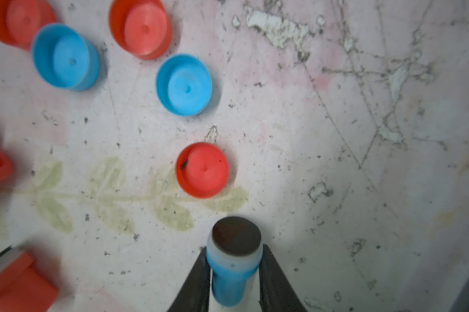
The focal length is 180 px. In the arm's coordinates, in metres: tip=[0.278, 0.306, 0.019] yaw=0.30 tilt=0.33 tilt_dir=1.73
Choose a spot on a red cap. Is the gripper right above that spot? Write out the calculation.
Red cap: pixel (202, 170)
Spot straight below the gripper: (233, 256)
Offset right in the picture ~ -0.016 m
Offset up in the picture ~ 0.043 m
Picture right, in the arm's axes = (cos(yaw), sin(yaw)) = (cos(0.30), sin(0.30)) = (0.955, 0.296)
Picture up, in the arm's axes = (-sin(yaw), cos(yaw)) = (-0.296, 0.955)
Move = offset right * picture right + offset up * picture up = -0.016 * (0.955, 0.296) + 0.043 * (-0.296, 0.955) = (-0.028, 0.036) m
Goal = tip + move = (0.278, 0.306) + (-0.028, 0.036) = (0.250, 0.342) m
Length of the move = sqrt((-0.028)**2 + 0.036**2) = 0.046 m
Lined up (within 0.02 m)? 0.046 >= 0.02, so no
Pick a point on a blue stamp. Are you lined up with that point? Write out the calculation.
Blue stamp: pixel (235, 263)
Spot straight below the gripper: (233, 256)
Offset right in the picture ~ 0.000 m
Offset up in the picture ~ 0.010 m (measured in the arm's xy plane; from this camera angle, the point appears below the landing spot)
Picture right, in the arm's axes = (cos(yaw), sin(yaw)) = (cos(0.30), sin(0.30)) = (0.955, 0.296)
Picture up, in the arm's axes = (-sin(yaw), cos(yaw)) = (-0.296, 0.955)
Move = offset right * picture right + offset up * picture up = 0.000 * (0.955, 0.296) + 0.010 * (-0.296, 0.955) = (-0.003, 0.010) m
Goal = tip + move = (0.278, 0.306) + (-0.003, 0.010) = (0.275, 0.316) m
Length of the move = sqrt((-0.003)**2 + 0.010**2) = 0.010 m
Lined up (within 0.02 m)? 0.010 < 0.02, so yes
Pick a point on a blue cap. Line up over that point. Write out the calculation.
Blue cap: pixel (184, 84)
Spot straight below the gripper: (233, 256)
Offset right in the picture ~ -0.025 m
Offset up in the picture ~ 0.083 m
Picture right, in the arm's axes = (cos(yaw), sin(yaw)) = (cos(0.30), sin(0.30)) = (0.955, 0.296)
Picture up, in the arm's axes = (-sin(yaw), cos(yaw)) = (-0.296, 0.955)
Move = offset right * picture right + offset up * picture up = -0.025 * (0.955, 0.296) + 0.083 * (-0.296, 0.955) = (-0.048, 0.072) m
Goal = tip + move = (0.278, 0.306) + (-0.048, 0.072) = (0.230, 0.378) m
Length of the move = sqrt((-0.048)**2 + 0.072**2) = 0.087 m
Lined up to begin with (within 0.02 m)? 0.087 >= 0.02, so no
